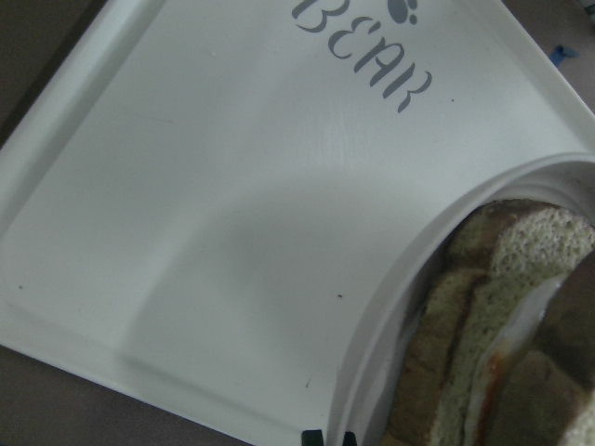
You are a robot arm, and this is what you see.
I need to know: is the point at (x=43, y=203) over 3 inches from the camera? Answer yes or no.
yes
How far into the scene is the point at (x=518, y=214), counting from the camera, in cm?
approximately 14.9 centimetres
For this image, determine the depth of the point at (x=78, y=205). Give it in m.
approximately 0.177 metres
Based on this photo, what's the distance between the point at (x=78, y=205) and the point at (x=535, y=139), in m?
approximately 0.267 metres
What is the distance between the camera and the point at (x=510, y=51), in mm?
approximately 264 millimetres
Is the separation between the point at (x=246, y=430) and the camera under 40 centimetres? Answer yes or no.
yes
